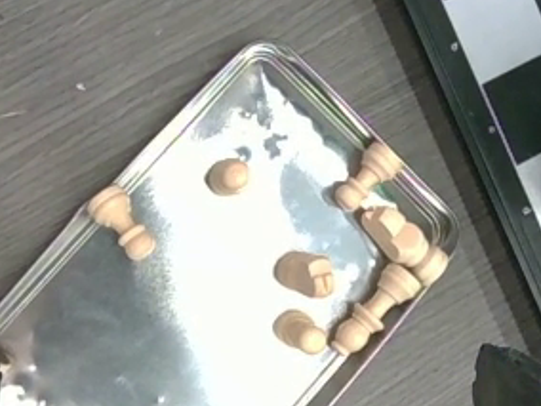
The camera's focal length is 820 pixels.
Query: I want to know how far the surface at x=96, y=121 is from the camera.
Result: 320mm
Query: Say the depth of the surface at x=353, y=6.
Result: 342mm
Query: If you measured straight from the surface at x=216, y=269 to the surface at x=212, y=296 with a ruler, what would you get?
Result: 11mm
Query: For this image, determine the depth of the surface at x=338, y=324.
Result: 336mm
